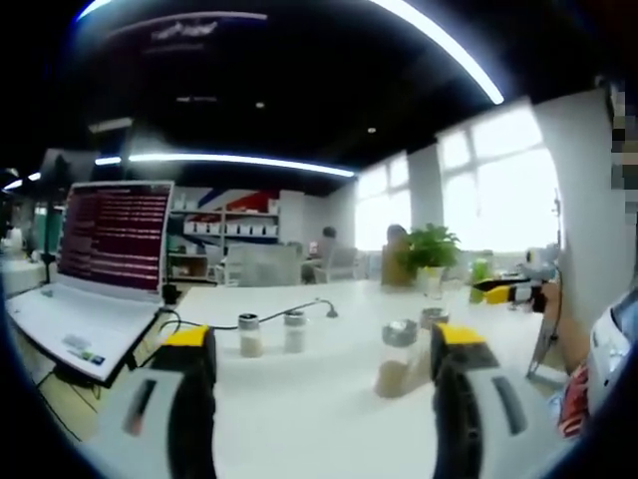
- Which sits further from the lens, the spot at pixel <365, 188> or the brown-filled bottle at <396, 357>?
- the spot at pixel <365, 188>
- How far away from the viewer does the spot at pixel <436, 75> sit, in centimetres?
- roughly 146.7 cm
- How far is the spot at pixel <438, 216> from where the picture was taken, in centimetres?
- roughly 268.1 cm
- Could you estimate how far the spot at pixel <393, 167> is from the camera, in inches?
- roughly 141.1 in
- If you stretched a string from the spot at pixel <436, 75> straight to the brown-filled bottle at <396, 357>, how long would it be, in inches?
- roughly 98.2 in
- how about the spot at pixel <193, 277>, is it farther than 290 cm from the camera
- yes
